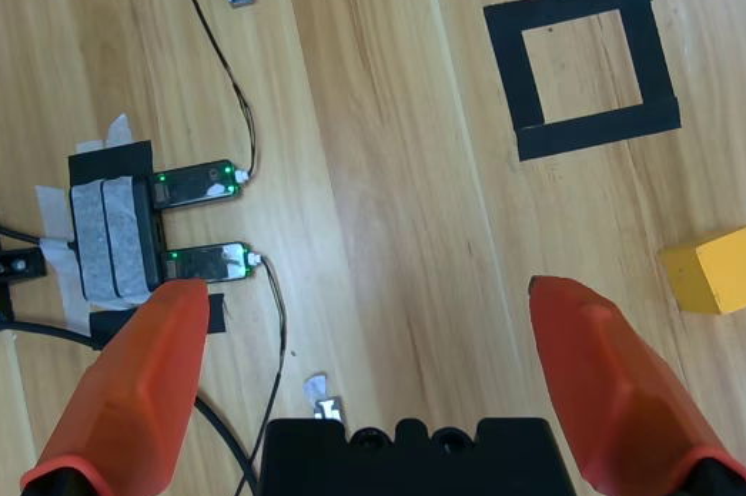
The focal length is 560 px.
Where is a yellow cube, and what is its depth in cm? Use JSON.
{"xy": [726, 271], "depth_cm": 30.5}
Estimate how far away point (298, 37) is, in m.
0.360
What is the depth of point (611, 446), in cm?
10.5
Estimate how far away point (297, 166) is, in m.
0.358
